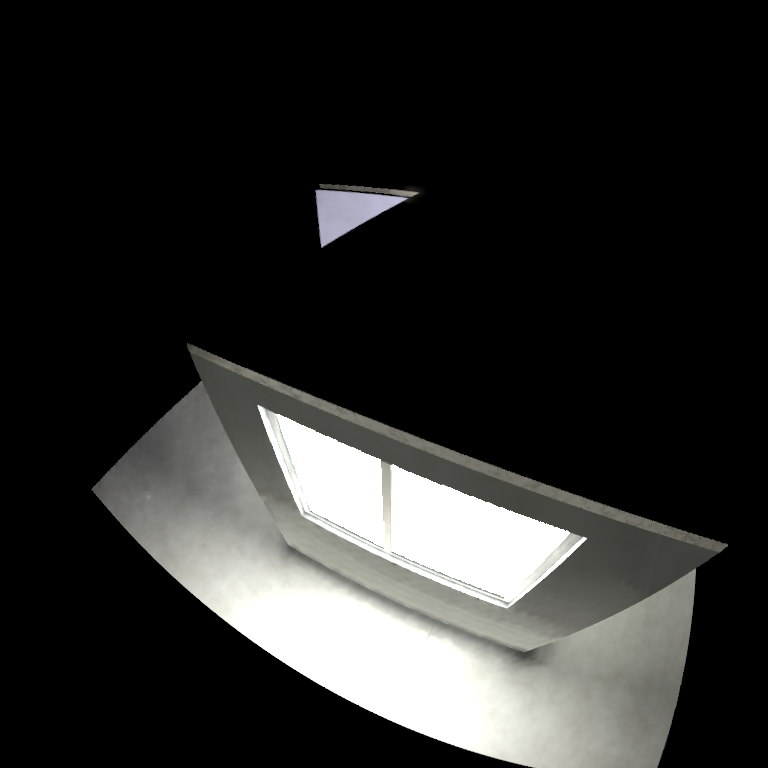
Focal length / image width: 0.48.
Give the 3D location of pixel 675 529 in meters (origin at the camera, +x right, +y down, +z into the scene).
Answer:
(0.961, 0.479, 0.892)

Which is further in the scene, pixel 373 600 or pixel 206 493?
pixel 206 493

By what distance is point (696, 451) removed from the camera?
1.10 meters

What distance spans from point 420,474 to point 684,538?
40.01 inches

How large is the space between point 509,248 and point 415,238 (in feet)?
2.20

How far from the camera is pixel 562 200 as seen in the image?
4.05 m

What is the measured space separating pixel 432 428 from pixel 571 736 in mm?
3227

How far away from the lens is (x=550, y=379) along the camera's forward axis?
1412mm

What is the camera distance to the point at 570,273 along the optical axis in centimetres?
214.0

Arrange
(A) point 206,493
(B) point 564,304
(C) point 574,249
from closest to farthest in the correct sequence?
(B) point 564,304 → (C) point 574,249 → (A) point 206,493

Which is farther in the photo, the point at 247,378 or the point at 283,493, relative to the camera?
the point at 283,493

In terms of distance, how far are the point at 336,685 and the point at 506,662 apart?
1461mm

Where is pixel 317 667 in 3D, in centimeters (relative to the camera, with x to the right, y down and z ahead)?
(-56.6, 241.2, 248.3)

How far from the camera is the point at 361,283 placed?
78.55 inches

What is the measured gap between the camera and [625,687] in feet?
6.73

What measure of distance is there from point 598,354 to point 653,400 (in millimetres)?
346

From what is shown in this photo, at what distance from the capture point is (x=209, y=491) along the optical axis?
3.77 meters

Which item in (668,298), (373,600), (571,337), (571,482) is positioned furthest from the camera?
(373,600)

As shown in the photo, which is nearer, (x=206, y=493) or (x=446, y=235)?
(x=446, y=235)

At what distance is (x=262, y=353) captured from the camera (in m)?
1.56

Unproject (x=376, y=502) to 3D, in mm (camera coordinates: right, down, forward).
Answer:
(-38, 604, 1828)

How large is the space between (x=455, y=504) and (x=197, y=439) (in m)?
3.91

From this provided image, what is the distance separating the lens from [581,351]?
154.6 centimetres
